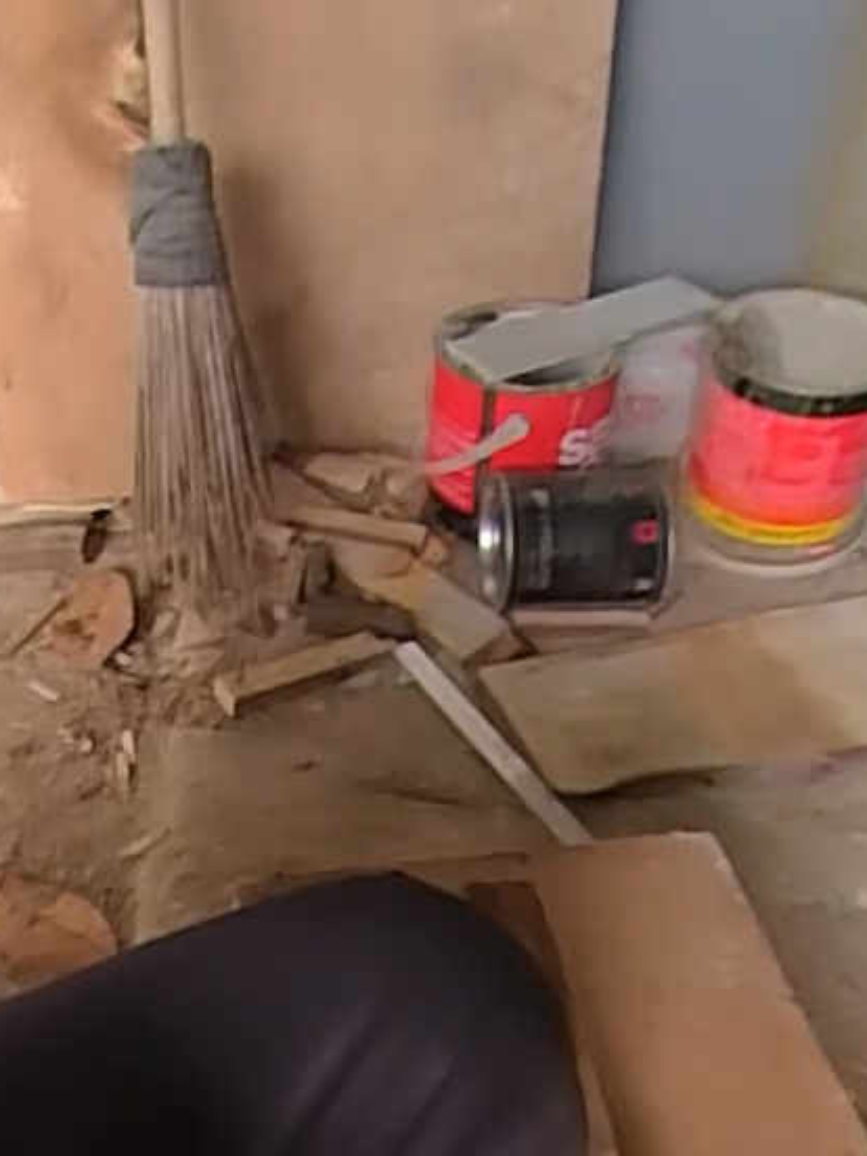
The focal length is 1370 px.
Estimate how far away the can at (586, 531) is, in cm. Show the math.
Edges: (475, 539), (672, 539)
True size ≈ 15.5 cm
Size in the image = 672 − 475 = 197 px
Distance = focal length × true size ÷ size in the image = 1370 × 15.5 ÷ 197 = 107.8 cm
